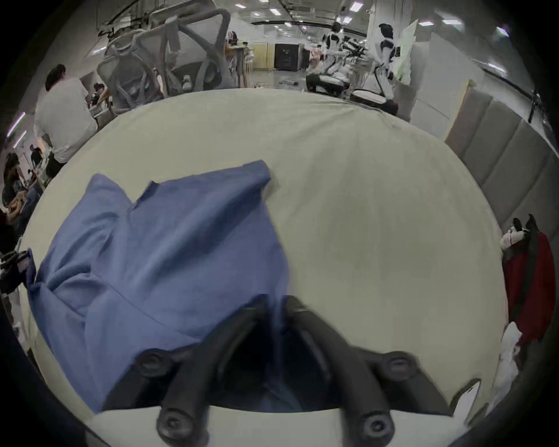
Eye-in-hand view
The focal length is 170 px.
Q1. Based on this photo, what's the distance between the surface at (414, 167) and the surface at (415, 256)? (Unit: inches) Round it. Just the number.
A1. 9

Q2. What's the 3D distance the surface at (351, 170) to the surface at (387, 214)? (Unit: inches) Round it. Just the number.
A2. 3

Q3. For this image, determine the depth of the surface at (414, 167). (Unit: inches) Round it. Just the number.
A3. 10

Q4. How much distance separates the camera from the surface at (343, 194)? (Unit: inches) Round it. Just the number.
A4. 7

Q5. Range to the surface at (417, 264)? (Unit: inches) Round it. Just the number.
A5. 5

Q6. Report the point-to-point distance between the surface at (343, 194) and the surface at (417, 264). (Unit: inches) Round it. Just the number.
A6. 5

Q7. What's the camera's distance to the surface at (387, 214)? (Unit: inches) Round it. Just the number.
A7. 7

